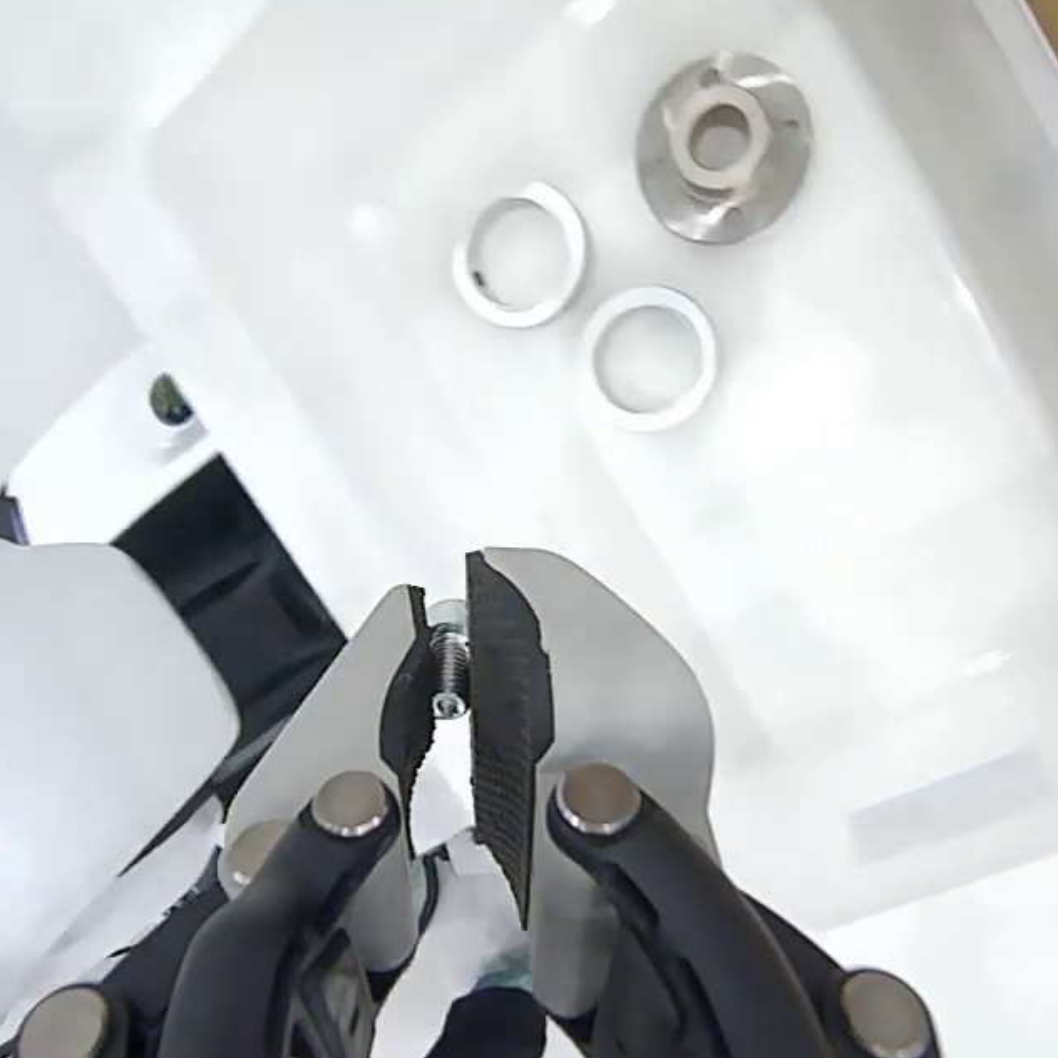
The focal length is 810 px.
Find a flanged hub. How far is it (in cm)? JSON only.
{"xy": [722, 146], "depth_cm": 24.8}
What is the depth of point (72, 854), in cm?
34.1
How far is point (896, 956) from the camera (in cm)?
33.3
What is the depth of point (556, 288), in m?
0.28
